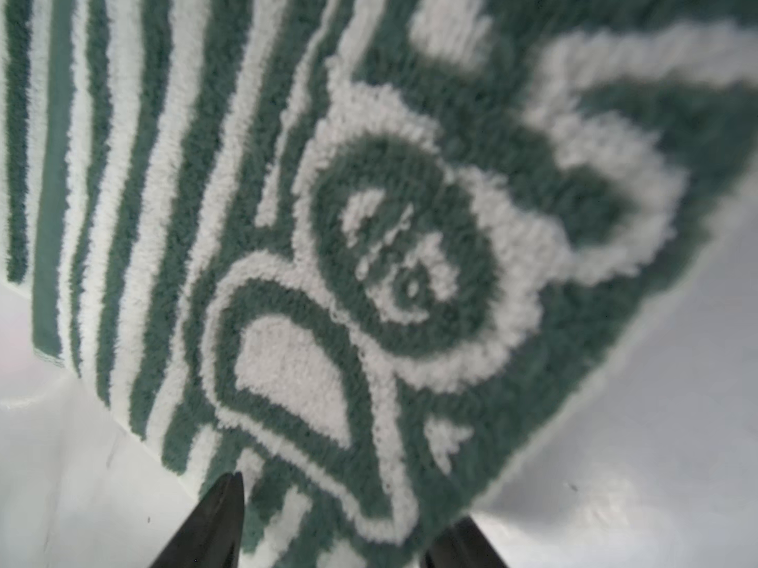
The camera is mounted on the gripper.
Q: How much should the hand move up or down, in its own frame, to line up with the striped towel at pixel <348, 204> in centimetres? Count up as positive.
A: 7.1
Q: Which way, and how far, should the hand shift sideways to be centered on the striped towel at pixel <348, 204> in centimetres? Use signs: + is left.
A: -0.3
